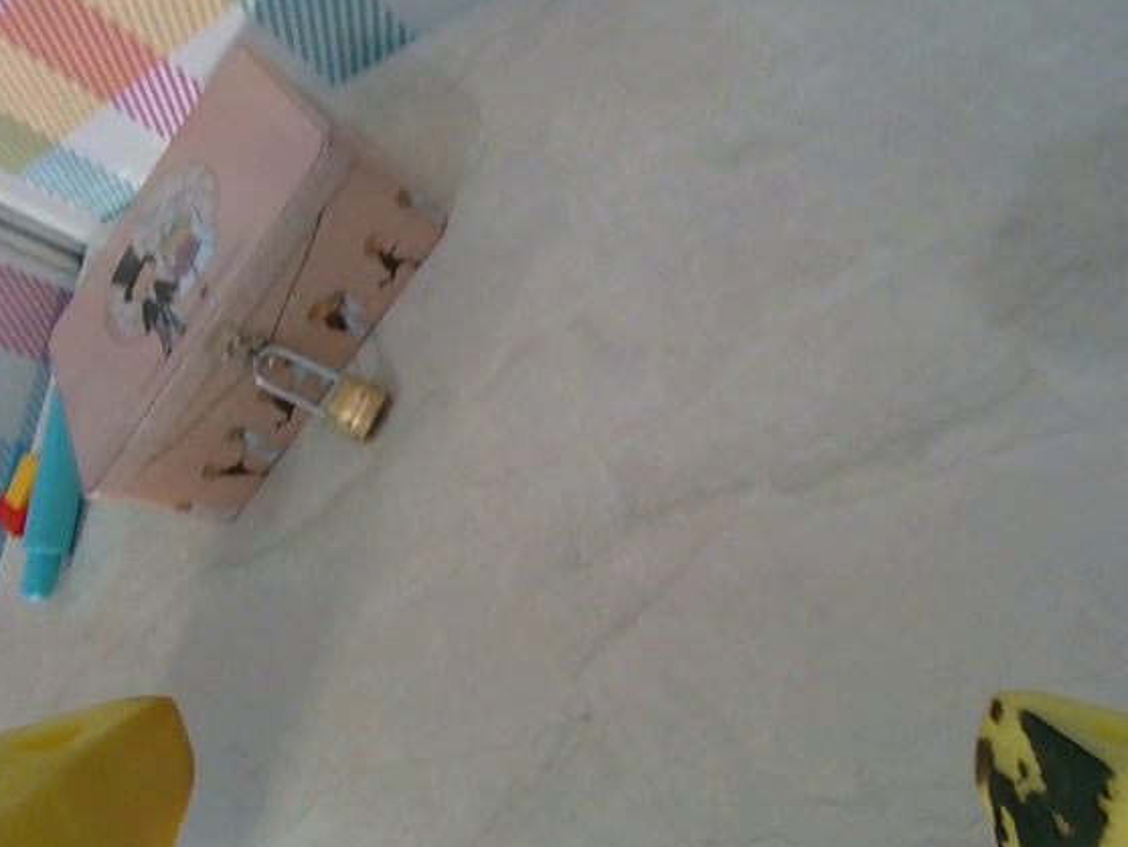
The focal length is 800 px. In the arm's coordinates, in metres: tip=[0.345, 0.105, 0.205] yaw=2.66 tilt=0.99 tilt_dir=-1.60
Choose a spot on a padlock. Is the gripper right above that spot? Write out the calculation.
Padlock: at (349, 408)
Spot straight below the gripper: (930, 750)
Error right in the image ≈ -0.262 m
Error up in the image ≈ 0.175 m
Image right, in the arm's axes = (cos(yaw), sin(yaw)) = (cos(2.66), sin(2.66)) = (-0.886, 0.463)
Image up, in the arm's axes = (-sin(yaw), cos(yaw)) = (-0.463, -0.886)
Move = error right × image right + error up × image up = -0.262 × (-0.886, 0.463) + 0.175 × (-0.463, -0.886) = (0.151, -0.276) m
New position = tip + move = (0.345, 0.105) + (0.151, -0.276) = (0.496, -0.171) m
Distance to move = √(0.151² + (-0.276)²) = 0.315 m
Lined up (within 0.02 m)? 0.315 ≥ 0.02, so no
